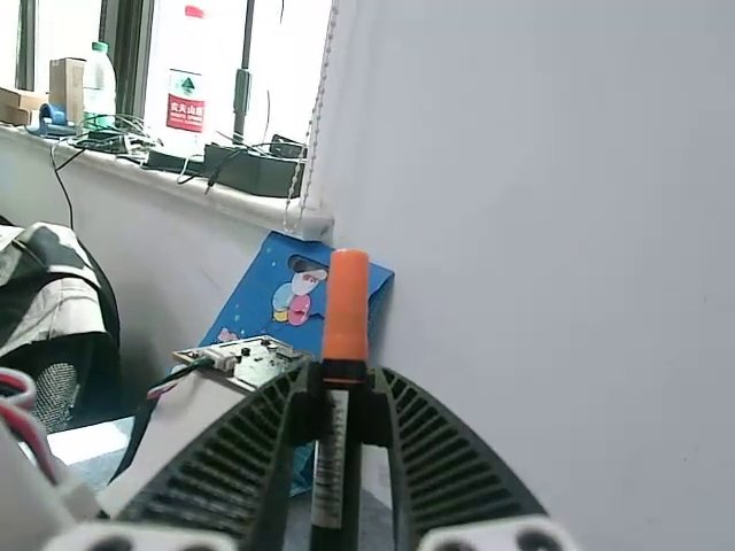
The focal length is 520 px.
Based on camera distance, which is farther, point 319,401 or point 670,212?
point 670,212

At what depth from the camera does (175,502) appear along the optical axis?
0.079 m

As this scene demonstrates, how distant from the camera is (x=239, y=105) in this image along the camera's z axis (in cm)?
92.8

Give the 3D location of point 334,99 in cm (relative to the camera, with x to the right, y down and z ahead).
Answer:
(-4.7, -19.2, 56.1)

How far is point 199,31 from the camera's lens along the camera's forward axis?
1030 mm

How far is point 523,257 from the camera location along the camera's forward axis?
1.379 feet

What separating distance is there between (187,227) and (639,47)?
24.38 inches

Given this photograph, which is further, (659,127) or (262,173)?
(262,173)

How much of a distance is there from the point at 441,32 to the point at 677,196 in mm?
253

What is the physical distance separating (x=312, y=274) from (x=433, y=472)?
45.7 cm

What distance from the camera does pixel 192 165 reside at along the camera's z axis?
2.479ft

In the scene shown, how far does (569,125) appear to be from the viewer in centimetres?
39.6

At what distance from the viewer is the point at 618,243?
374mm

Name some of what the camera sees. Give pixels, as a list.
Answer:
- marker (346, 308)

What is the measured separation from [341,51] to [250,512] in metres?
0.550

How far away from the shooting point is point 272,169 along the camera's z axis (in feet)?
2.102

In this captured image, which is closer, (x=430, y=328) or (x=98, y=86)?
(x=430, y=328)

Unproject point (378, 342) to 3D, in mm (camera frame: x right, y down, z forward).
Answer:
(0, 67, 518)
